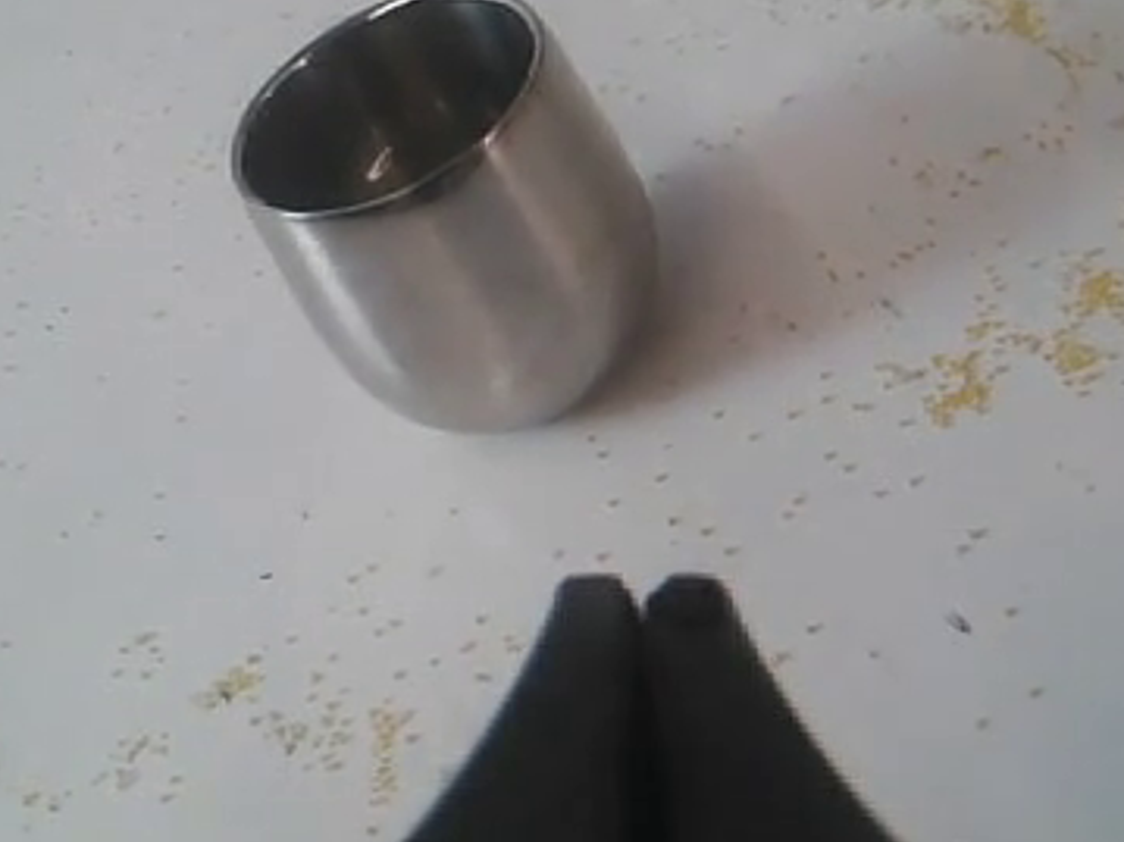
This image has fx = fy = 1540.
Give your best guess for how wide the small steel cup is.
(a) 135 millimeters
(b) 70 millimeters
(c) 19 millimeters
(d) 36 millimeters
b
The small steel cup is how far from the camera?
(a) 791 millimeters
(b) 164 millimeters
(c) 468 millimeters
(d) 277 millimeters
d
